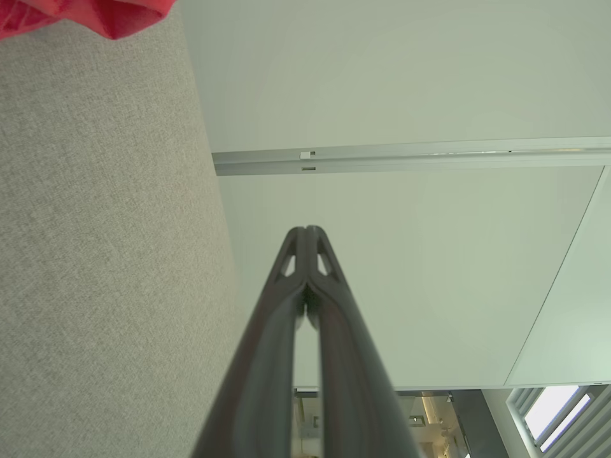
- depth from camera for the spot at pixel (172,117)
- ~287 mm.
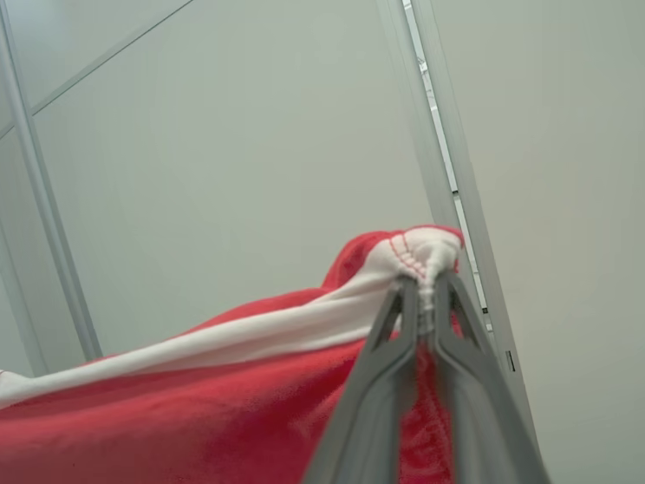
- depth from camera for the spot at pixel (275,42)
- ~650 mm.
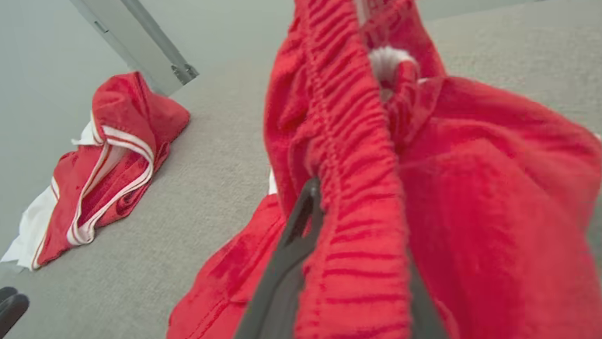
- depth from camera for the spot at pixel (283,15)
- ~830 mm.
